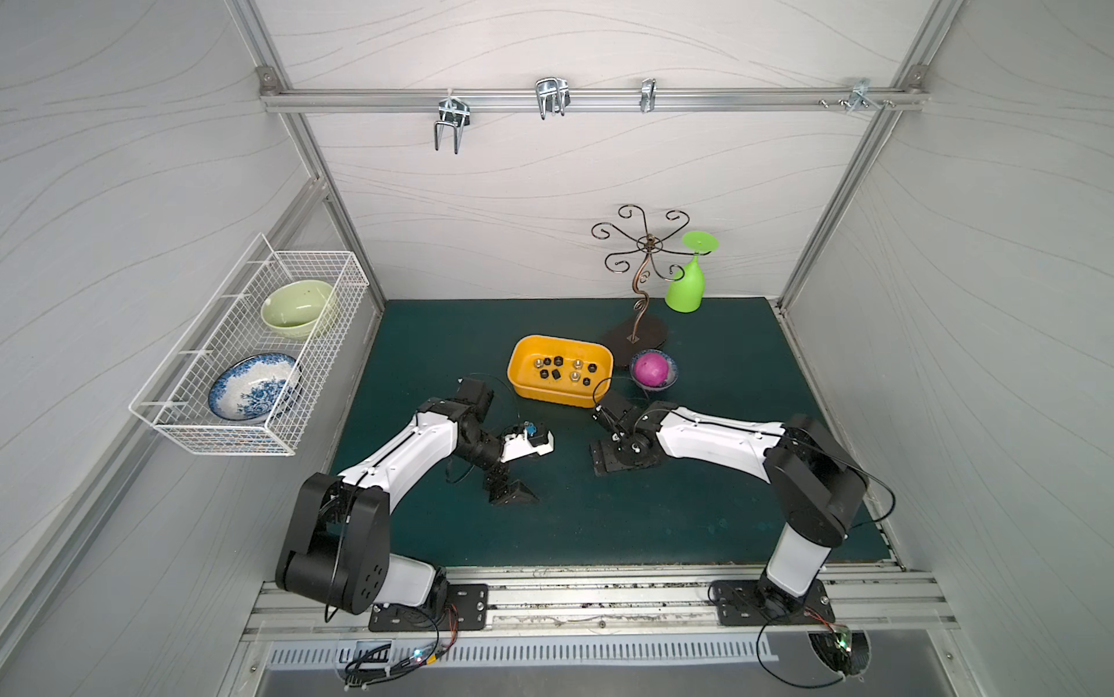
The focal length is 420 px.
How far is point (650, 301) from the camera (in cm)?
104.5
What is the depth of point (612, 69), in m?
0.806
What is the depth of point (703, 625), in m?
0.743
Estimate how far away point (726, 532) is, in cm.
84.0
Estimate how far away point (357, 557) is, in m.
0.425
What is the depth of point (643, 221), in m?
0.949
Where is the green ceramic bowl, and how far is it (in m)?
(292, 311), 0.727 m
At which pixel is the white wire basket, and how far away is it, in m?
(242, 379), 0.644 m
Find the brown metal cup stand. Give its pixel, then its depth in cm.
(650, 246), 90.4 cm
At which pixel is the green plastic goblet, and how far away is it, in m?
(683, 294), 0.957 m
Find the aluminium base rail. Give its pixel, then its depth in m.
(526, 603), 0.764 m
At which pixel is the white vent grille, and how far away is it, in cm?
(722, 649), 71.5 cm
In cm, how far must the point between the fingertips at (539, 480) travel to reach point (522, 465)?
9.9
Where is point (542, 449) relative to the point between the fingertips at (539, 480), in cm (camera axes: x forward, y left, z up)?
-7.7, -1.1, 7.8
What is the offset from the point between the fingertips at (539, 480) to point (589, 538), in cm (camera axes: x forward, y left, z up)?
2.4, -9.7, -12.1
